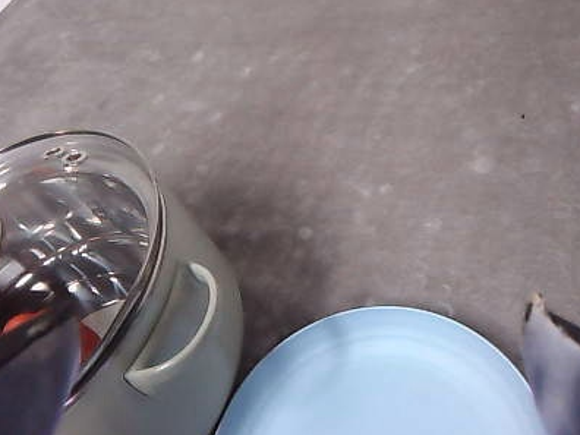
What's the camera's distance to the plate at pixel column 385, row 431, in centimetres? 40.4 cm
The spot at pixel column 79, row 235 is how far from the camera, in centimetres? 51.0 cm
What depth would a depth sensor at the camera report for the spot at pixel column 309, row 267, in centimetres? 50.2 cm
